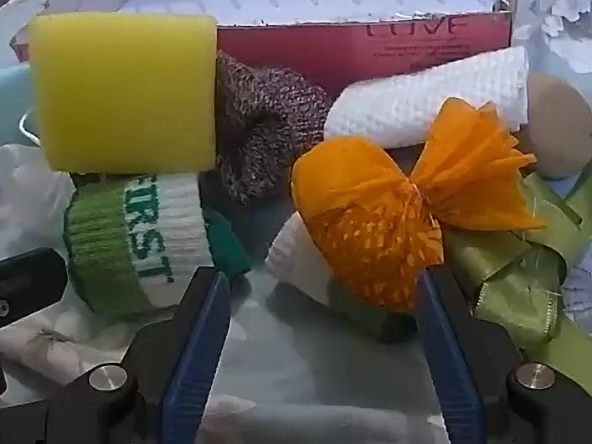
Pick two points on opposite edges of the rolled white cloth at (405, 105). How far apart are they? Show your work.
Actual size: about 7.7 cm
Endpoints: (326, 118), (525, 86)
Apparent size = sqrt((525 - 326)^2 + (118 - 86)^2) = 202 px
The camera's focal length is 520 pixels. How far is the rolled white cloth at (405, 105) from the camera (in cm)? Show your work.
Depth = focal length * actual size / apparent size = 520 * 7.7 / 202 = 19.8 cm
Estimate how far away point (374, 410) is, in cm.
13.2
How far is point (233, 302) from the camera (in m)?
0.179
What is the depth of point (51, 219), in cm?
20.9
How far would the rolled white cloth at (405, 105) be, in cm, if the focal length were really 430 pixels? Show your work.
Depth = focal length * actual size / apparent size = 430 * 7.7 / 202 = 16.4 cm
